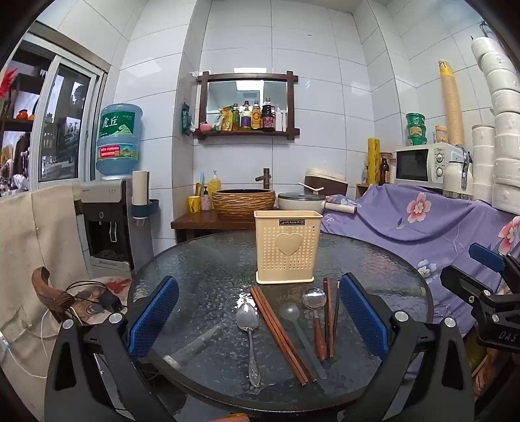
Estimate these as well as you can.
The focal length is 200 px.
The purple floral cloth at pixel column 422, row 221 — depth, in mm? 713 millimetres
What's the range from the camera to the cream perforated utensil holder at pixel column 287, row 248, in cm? 41.7 centimetres
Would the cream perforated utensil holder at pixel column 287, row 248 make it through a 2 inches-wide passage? No
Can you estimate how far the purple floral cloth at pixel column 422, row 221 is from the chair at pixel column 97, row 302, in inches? 51.6 inches
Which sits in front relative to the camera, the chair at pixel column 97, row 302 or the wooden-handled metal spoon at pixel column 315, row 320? The wooden-handled metal spoon
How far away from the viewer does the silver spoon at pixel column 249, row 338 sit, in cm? 26.6 centimetres
